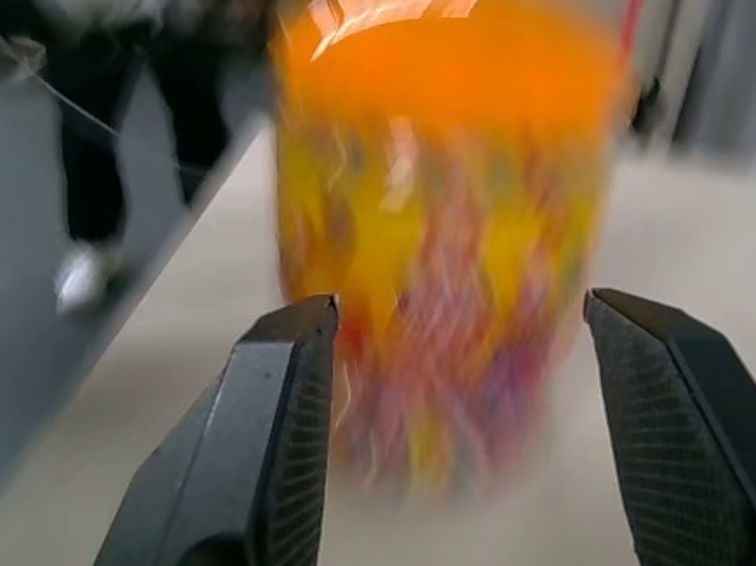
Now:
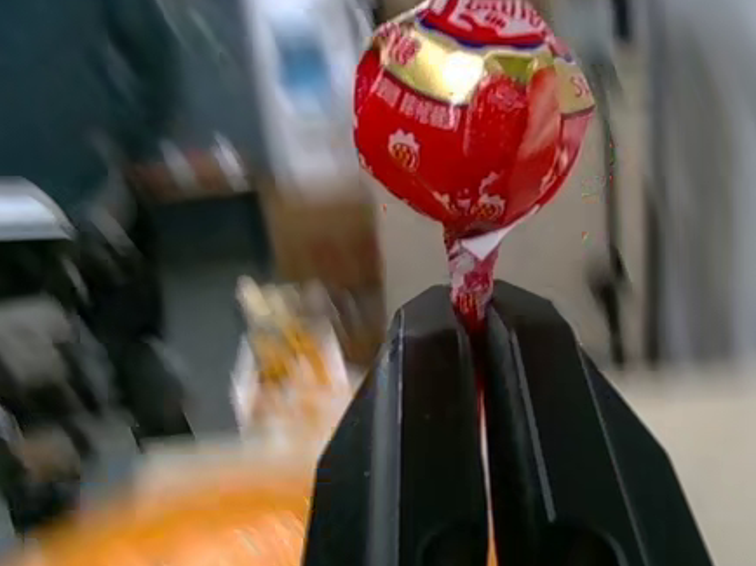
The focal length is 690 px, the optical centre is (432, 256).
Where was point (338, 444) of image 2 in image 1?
on the gripper
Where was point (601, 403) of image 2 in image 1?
on the gripper
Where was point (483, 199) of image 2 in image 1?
moved
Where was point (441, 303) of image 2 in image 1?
on the gripper
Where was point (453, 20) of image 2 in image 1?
out of view
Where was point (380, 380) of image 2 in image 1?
on the gripper
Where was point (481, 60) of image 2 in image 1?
out of view
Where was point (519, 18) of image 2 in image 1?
out of view
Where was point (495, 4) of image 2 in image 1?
out of view
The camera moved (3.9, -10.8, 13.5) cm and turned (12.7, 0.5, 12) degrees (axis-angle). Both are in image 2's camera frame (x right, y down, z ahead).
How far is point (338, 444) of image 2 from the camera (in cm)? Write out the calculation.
Same point in image 1: it moves with the camera, so can't triangulate
Estimated depth ≈ 6.8 cm
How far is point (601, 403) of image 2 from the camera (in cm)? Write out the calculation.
Same point in image 1: it moves with the camera, so can't triangulate
Estimated depth ≈ 7.1 cm
